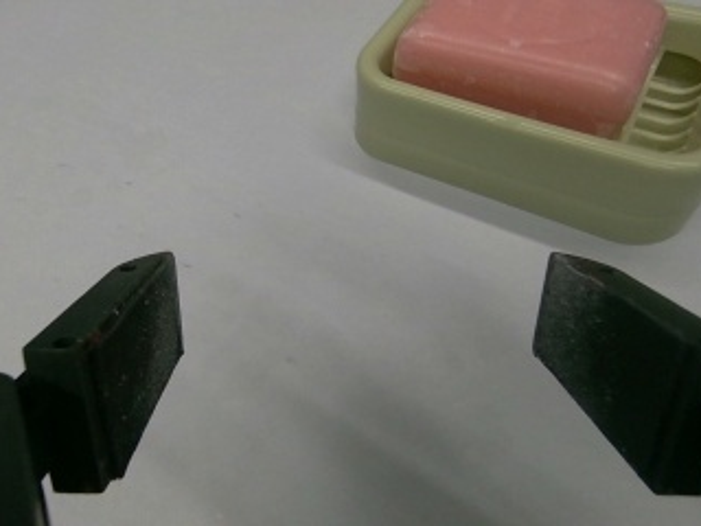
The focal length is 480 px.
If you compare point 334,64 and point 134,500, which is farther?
point 334,64

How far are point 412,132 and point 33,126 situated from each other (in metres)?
0.18

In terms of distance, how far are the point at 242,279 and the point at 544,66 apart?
119 mm

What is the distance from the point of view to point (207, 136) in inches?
8.10

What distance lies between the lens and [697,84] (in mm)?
180

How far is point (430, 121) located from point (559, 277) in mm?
88

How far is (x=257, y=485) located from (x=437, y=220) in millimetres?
105

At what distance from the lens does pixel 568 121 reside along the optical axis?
152 mm

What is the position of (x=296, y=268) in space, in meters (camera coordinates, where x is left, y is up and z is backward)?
(0.019, -0.002, -0.167)

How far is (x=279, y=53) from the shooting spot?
23.4 centimetres

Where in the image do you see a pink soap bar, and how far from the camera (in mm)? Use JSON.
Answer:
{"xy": [531, 51], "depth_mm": 151}

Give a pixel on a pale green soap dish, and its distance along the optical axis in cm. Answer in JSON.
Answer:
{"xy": [557, 165], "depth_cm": 15.4}

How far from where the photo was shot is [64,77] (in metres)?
0.24

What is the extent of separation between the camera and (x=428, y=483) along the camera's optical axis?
12.8 cm

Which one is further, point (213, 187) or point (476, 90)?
point (213, 187)

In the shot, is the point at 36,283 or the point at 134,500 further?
the point at 36,283

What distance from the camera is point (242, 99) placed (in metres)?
0.22

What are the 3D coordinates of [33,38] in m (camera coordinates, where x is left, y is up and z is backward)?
(0.182, 0.130, -0.261)

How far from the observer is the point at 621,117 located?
14.7cm
